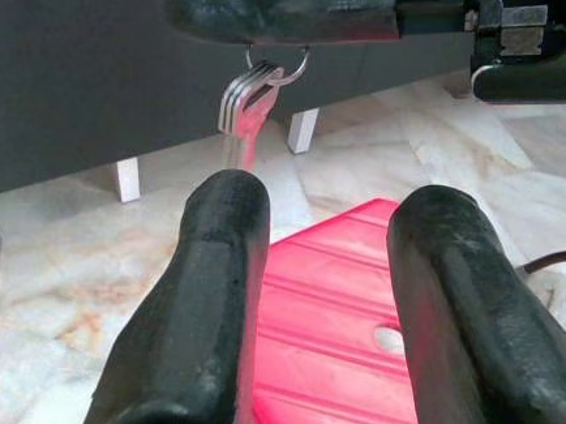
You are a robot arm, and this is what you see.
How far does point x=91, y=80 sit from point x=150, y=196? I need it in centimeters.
Straight line: 40.3 cm.

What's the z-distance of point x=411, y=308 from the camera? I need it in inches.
That's 3.5 in.

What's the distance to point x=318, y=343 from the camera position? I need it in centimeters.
It's roughly 41.4 cm from the lens.

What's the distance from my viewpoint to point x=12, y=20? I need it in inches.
Roughly 21.5 in from the viewpoint.

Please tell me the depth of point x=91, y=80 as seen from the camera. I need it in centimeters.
65.2 cm.

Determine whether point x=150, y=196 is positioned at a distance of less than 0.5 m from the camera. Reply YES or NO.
NO

